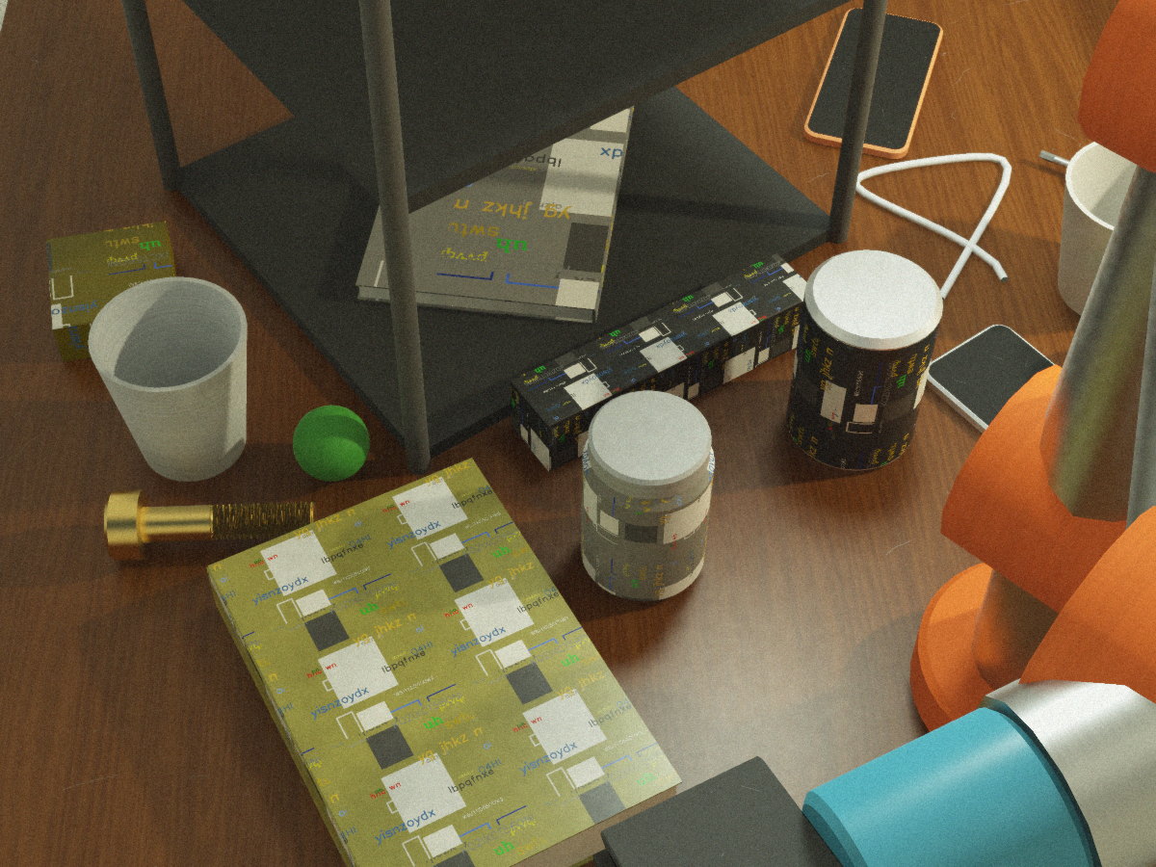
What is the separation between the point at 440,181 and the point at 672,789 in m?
0.316

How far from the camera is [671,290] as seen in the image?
1102 millimetres

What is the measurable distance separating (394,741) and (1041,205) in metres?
0.574

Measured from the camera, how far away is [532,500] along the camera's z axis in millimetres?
1010

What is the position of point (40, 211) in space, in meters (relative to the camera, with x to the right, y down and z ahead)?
(-0.346, -0.143, 1.158)

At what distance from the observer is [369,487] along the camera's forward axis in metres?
1.015

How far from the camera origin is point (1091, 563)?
0.772 metres

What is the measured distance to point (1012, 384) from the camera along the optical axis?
1.058 m

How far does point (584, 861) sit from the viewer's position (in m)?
0.868

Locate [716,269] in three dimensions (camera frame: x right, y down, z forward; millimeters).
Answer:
(86, -102, 1114)

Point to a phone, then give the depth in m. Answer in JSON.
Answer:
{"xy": [891, 89], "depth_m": 1.230}

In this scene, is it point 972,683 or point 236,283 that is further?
point 236,283

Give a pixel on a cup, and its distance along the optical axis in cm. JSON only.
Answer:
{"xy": [173, 353], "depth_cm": 102.3}

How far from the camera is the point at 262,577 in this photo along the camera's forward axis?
0.932 meters

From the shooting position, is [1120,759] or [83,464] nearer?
[1120,759]

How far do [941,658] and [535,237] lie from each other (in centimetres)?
37.7

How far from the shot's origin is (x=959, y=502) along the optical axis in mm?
808

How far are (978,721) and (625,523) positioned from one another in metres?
0.359

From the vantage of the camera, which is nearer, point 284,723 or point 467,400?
point 284,723
